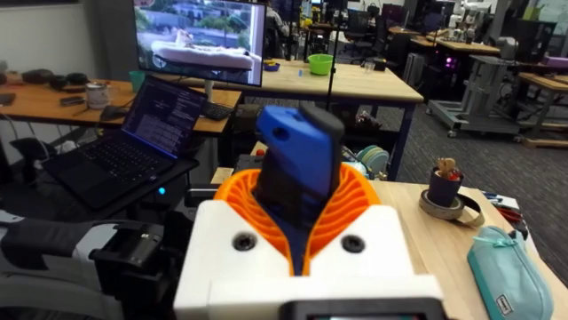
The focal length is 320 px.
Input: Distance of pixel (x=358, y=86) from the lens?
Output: 2.33 meters
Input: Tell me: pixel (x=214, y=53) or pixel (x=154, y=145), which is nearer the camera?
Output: pixel (x=154, y=145)
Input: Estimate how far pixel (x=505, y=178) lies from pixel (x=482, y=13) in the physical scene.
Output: 3.02 meters
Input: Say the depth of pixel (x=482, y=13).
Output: 4.60 meters
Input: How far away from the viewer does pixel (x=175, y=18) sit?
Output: 1.50 meters
